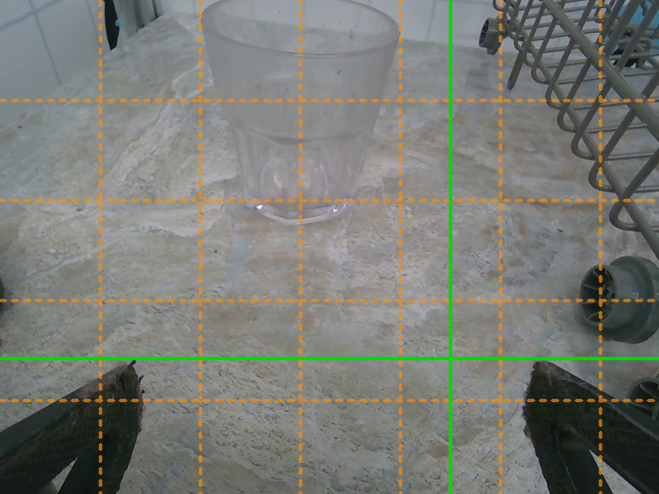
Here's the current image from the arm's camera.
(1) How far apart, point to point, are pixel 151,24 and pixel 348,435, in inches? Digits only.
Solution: 17.4
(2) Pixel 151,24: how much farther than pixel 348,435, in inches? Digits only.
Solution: 10.7
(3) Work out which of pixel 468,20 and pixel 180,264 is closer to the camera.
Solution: pixel 180,264
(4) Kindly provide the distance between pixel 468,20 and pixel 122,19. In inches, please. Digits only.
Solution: 15.4
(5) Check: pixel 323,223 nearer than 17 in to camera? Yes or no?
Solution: Yes.
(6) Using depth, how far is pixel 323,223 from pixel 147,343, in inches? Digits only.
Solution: 4.0
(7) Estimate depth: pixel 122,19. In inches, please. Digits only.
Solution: 17.7
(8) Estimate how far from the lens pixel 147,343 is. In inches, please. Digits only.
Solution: 6.2
